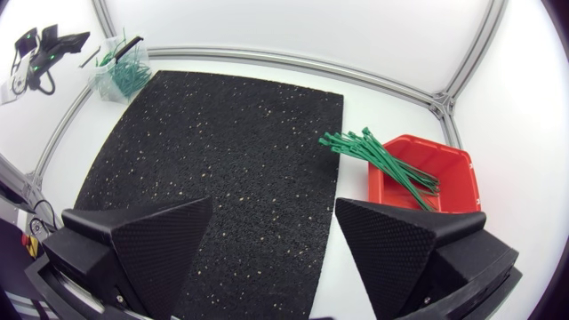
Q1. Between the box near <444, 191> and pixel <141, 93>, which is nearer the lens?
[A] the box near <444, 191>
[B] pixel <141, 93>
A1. [A] the box near <444, 191>

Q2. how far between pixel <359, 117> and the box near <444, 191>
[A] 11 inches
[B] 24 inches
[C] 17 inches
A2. [A] 11 inches

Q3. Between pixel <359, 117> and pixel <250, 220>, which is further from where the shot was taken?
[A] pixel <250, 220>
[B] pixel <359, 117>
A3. [B] pixel <359, 117>

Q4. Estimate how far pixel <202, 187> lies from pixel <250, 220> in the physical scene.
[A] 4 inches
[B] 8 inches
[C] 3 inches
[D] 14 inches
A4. [A] 4 inches

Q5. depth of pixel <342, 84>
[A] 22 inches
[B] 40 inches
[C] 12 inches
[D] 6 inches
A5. [A] 22 inches

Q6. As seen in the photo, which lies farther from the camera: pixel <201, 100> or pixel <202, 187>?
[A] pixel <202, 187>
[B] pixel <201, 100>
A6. [B] pixel <201, 100>

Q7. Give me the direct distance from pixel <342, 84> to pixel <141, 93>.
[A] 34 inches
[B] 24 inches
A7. [B] 24 inches

